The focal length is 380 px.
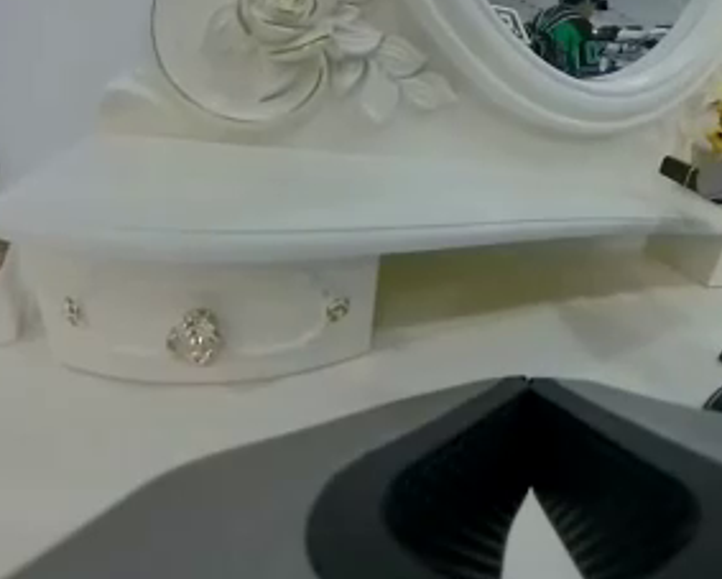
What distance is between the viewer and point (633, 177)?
0.34m

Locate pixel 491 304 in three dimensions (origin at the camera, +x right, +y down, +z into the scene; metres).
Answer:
(0.098, 0.015, 0.292)

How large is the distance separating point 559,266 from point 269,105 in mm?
298

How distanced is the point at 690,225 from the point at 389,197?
264 millimetres

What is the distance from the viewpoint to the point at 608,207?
251 millimetres

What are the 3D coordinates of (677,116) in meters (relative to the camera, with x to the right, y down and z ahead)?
(0.353, -0.191, 0.306)

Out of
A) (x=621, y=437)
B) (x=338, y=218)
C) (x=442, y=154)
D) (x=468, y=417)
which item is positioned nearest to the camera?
(x=621, y=437)

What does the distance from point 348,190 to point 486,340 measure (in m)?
0.13

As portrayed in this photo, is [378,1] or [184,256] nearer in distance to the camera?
[184,256]

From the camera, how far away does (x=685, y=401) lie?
0.20 metres

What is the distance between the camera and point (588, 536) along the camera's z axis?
8.1 cm

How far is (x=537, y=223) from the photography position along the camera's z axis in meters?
0.21

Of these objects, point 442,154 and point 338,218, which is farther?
point 442,154

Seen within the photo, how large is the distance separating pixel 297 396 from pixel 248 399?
2.4cm

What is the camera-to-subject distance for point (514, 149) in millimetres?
300

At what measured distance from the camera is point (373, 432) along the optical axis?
0.298 ft

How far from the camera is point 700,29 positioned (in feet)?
0.82

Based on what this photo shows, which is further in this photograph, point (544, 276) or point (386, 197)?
point (544, 276)

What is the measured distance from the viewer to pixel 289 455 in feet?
0.28

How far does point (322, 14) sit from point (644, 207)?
0.981 ft

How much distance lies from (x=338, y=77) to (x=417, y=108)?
63 mm

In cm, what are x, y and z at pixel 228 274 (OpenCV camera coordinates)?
(-5.8, -0.5, 18.1)

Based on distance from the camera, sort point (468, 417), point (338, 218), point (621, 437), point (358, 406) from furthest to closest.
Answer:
point (358, 406) → point (338, 218) → point (468, 417) → point (621, 437)
